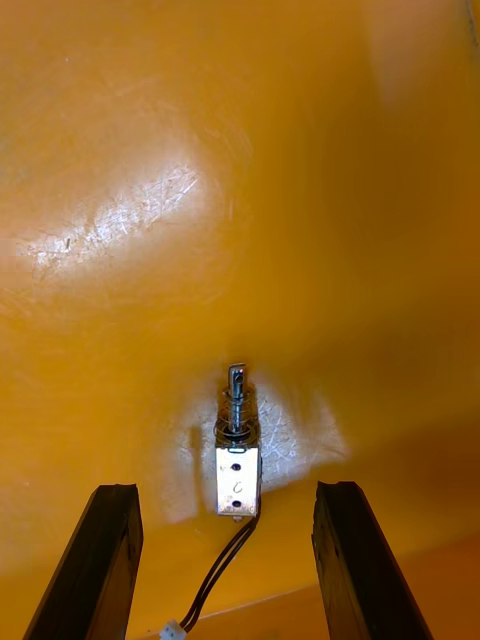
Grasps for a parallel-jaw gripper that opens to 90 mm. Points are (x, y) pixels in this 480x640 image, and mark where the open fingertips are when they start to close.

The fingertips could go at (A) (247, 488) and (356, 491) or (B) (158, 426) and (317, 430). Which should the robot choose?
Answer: B

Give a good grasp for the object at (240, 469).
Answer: [[181, 430], [293, 426]]

